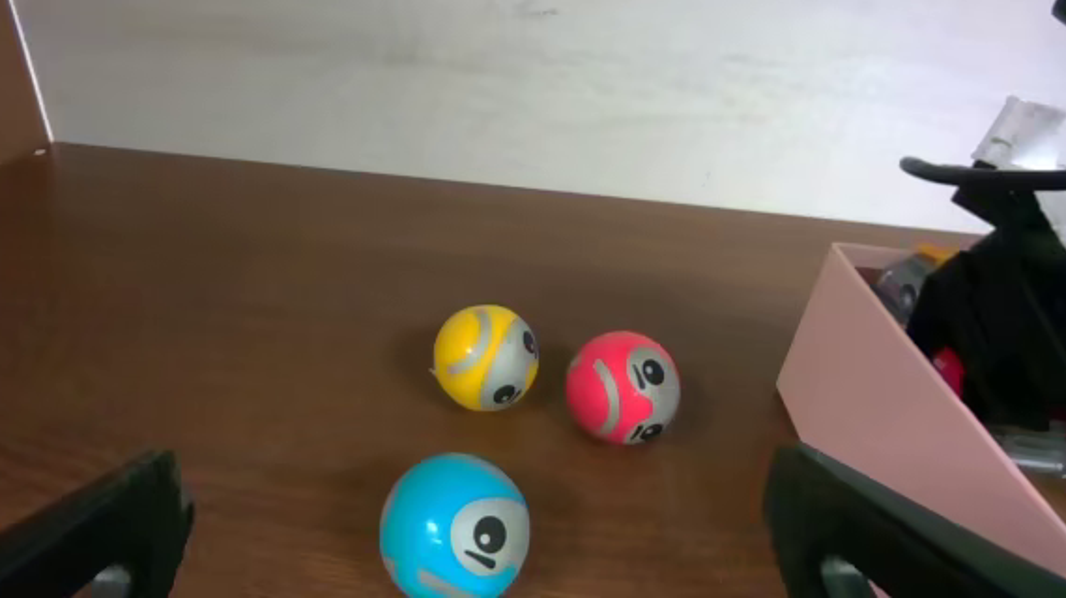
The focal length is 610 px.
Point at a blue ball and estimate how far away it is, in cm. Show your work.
Position in the image: (453, 514)
Endpoints: (382, 526), (528, 526)
Span in pixels = 528 − 382 = 146 px
Real span ≈ 5.5 cm
Distance = focal length × real span / span in pixels = 610 × 5.5 / 146 = 23.0 cm
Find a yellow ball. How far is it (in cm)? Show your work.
Position in the image: (487, 346)
Endpoints: (486, 305), (486, 410)
Span in pixels = 410 − 305 = 105 px
Real span ≈ 5.7 cm
Distance = focal length × real span / span in pixels = 610 × 5.7 / 105 = 33.1 cm
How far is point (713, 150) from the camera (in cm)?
60.4
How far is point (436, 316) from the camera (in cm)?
43.1
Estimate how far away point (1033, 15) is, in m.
0.513
